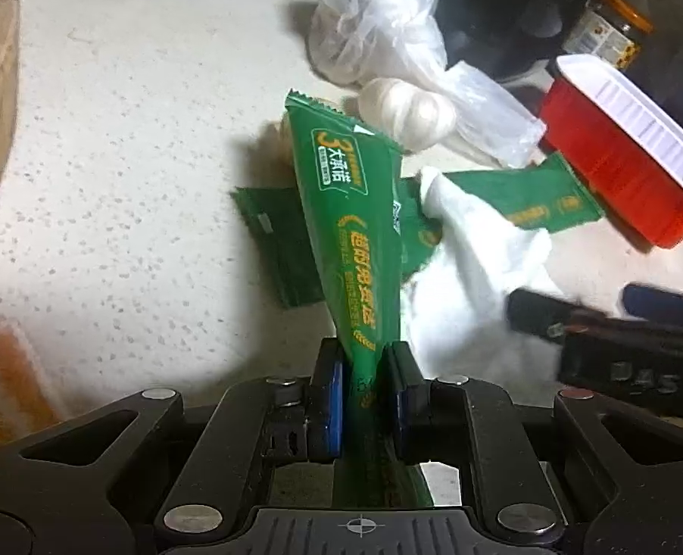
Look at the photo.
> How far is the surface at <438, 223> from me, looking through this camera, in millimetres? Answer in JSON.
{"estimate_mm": 265}
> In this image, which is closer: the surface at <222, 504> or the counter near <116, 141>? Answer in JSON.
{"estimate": "surface at <222, 504>"}
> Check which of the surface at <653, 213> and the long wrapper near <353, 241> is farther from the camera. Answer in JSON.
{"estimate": "surface at <653, 213>"}
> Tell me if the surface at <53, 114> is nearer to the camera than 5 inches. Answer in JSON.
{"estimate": false}
